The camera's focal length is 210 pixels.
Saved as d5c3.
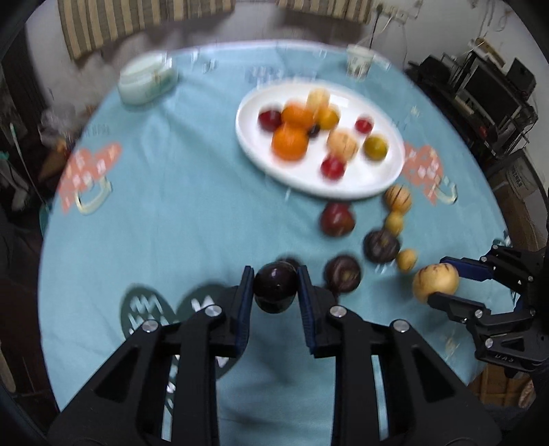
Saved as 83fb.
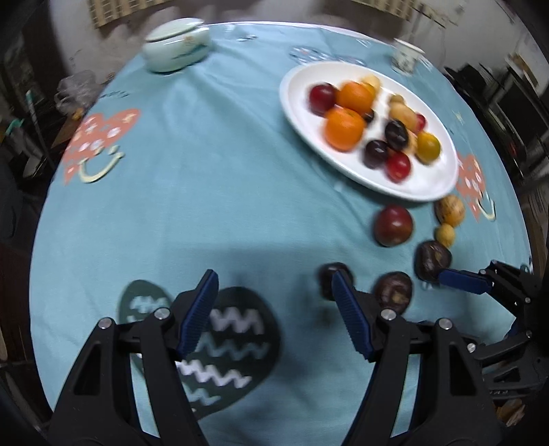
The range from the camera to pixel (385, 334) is 6.6 centimetres.
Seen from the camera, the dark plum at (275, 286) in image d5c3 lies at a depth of 10.5 centimetres.
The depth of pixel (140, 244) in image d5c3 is 20.6 centimetres.
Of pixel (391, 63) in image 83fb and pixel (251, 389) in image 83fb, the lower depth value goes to pixel (251, 389) in image 83fb.
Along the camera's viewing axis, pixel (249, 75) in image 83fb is 27.3 centimetres out.
